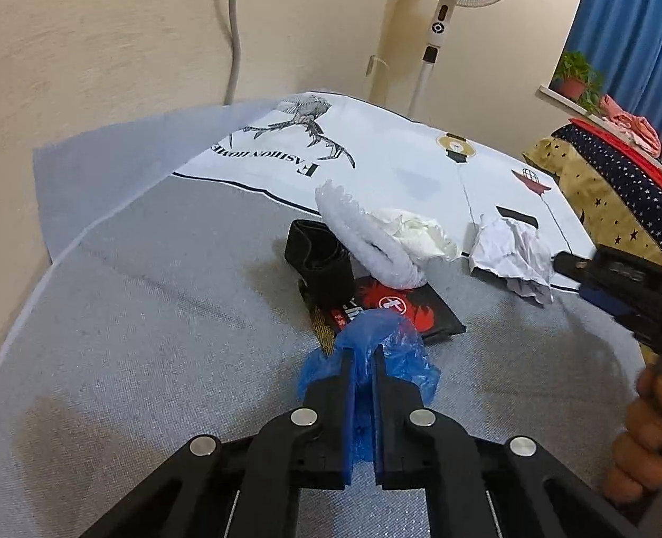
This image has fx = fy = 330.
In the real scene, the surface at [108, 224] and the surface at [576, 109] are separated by 1.741 m, point to point.
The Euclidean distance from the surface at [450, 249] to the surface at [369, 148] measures 0.233 m.
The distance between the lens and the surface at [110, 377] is 0.131 m.
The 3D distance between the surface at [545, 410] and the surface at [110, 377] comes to 0.247 m.
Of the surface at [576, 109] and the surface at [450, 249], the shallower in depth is the surface at [450, 249].
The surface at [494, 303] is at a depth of 0.218 m.
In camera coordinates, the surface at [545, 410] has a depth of 0.154 m.
